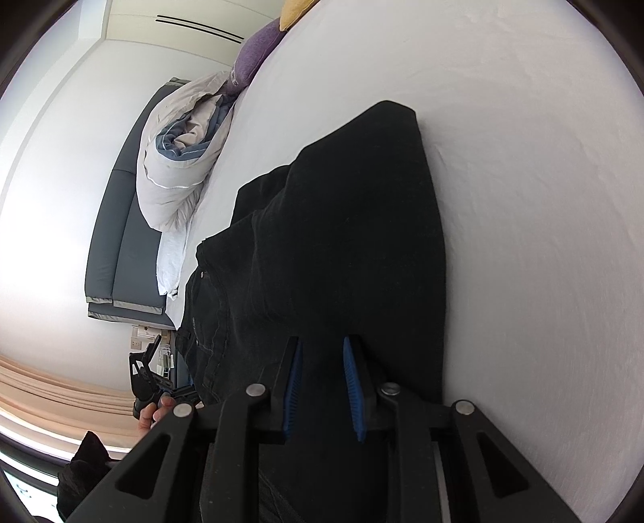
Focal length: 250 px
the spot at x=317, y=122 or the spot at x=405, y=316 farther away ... the spot at x=317, y=122
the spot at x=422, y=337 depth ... 89 millimetres
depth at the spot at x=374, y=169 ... 107 millimetres
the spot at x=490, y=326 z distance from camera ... 69 millimetres
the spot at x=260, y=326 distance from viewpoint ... 176 millimetres
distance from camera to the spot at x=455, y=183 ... 88 millimetres
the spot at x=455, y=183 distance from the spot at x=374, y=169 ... 38 millimetres
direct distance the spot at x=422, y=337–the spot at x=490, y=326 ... 29 millimetres
